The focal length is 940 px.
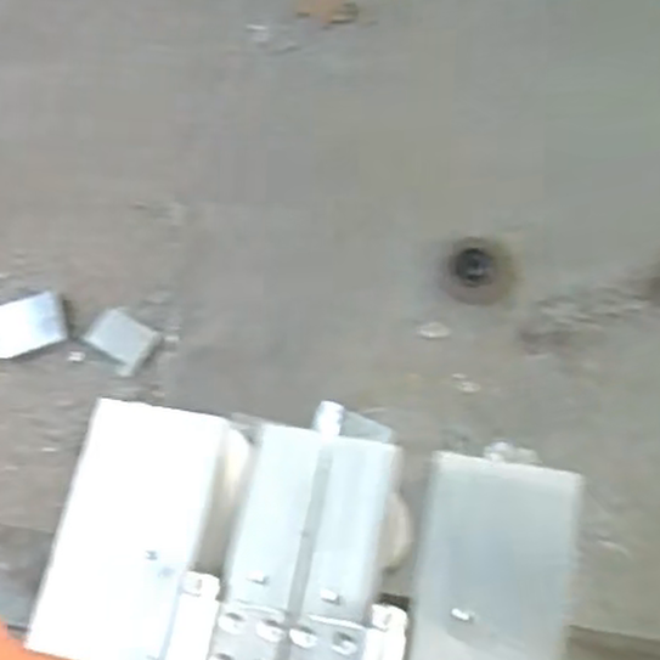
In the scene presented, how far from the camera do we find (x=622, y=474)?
3.894 ft

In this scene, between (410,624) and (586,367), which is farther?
(586,367)

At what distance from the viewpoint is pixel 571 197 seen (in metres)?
1.343

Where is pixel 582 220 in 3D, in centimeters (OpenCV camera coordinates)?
(36.0, -15.6, 132.5)

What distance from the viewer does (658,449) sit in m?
1.191

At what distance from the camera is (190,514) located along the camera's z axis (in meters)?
0.689

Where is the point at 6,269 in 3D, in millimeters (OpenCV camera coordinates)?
(-476, -90, 1410)

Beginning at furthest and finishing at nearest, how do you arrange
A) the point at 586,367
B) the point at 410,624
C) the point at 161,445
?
the point at 586,367
the point at 161,445
the point at 410,624

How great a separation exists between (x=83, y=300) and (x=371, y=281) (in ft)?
1.350

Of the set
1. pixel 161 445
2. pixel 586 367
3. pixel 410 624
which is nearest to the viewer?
pixel 410 624

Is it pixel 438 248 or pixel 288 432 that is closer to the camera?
pixel 288 432

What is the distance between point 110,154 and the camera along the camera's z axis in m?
1.499

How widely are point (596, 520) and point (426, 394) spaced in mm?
274

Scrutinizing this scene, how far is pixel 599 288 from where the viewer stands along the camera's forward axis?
4.222ft

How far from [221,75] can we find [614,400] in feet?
2.616

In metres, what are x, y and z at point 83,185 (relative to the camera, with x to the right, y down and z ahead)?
(-0.364, -0.214, 1.408)

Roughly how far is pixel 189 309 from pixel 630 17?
2.579 feet

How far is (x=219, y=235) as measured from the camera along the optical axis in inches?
55.75

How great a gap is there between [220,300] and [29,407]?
299 mm

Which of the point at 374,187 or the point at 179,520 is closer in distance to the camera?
the point at 179,520

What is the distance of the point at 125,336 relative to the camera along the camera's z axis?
133.7 centimetres

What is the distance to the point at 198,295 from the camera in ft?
4.459

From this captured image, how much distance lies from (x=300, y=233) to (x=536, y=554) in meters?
0.850
